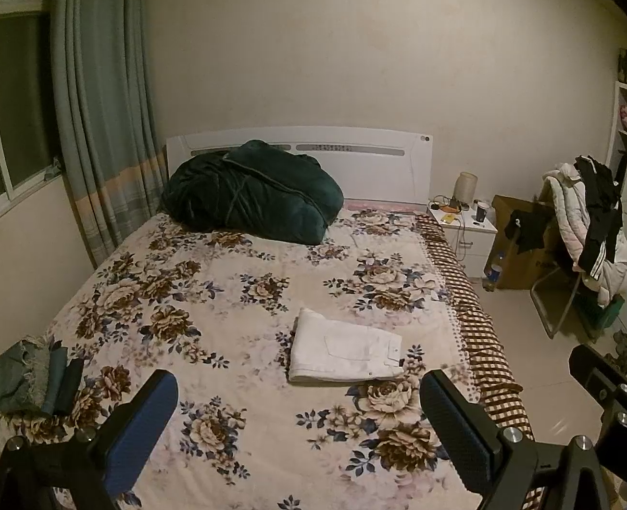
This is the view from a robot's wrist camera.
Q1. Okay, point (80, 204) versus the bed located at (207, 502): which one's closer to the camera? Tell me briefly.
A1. The nearer one is the bed located at (207, 502).

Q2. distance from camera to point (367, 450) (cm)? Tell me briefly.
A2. It's 57 cm away.

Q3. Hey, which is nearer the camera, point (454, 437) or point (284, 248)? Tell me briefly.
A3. Point (454, 437), it seems.

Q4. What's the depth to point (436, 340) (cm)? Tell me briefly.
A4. It's 85 cm away.

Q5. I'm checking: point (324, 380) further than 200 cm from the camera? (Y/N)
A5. N.

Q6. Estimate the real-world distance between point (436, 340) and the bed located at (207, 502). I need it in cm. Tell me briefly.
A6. Estimated: 80 cm.

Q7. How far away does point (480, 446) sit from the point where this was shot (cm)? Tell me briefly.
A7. Approximately 7 cm.

